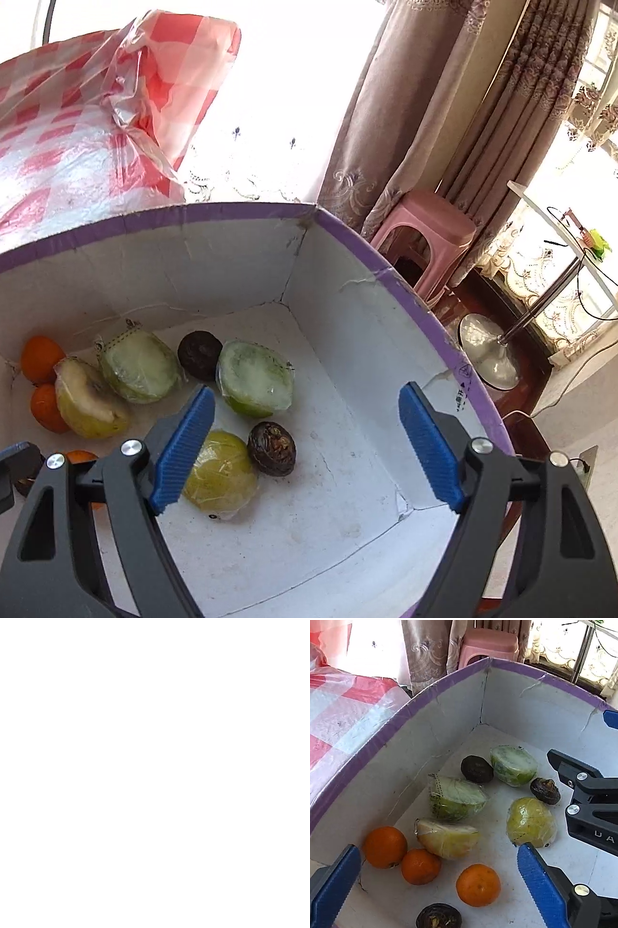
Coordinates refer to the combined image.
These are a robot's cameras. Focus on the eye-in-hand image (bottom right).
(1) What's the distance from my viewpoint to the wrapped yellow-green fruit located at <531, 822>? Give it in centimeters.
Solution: 21.6
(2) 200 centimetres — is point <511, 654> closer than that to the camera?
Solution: yes
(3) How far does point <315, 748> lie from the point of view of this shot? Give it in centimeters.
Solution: 14.9
